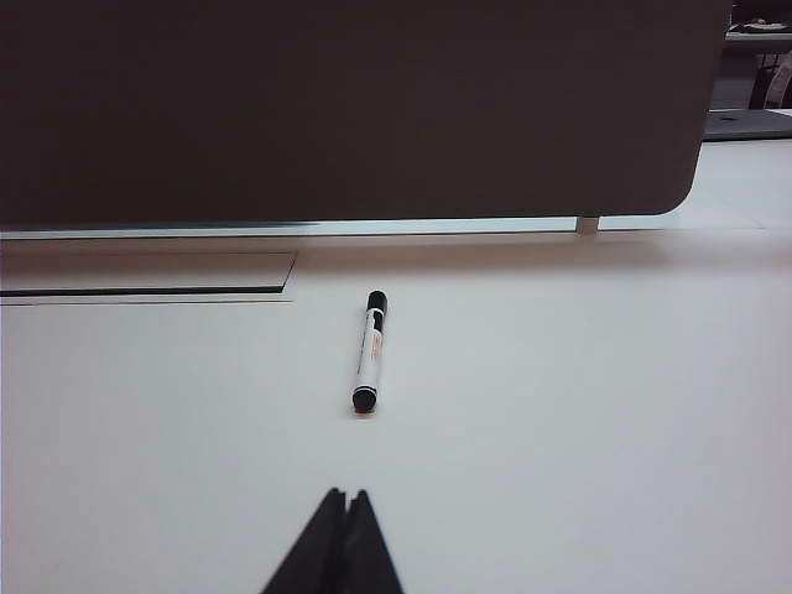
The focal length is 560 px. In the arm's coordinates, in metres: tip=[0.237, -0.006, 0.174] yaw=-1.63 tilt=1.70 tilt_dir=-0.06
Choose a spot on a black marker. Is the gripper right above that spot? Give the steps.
Black marker: pixel (369, 350)
Going straight down, the gripper lands: below the picture
Gap right in the picture ≈ -0.022 m
Gap up in the picture ≈ 0.283 m
Picture right, in the arm's axes = (cos(yaw), sin(yaw)) = (cos(-1.63), sin(-1.63)) = (-0.059, -0.998)
Picture up, in the arm's axes = (-sin(yaw), cos(yaw)) = (0.998, -0.059)
Move = gap right · picture right + gap up · picture up = -0.022 · (-0.059, -0.998) + 0.283 · (0.998, -0.059) = (0.284, 0.005) m
New position = tip + move = (0.237, -0.006) + (0.284, 0.005) = (0.521, -0.001) m
Distance to move = √(0.284² + 0.005²) = 0.284 m
Lined up (within 0.02 m)? 0.284 ≥ 0.02, so no
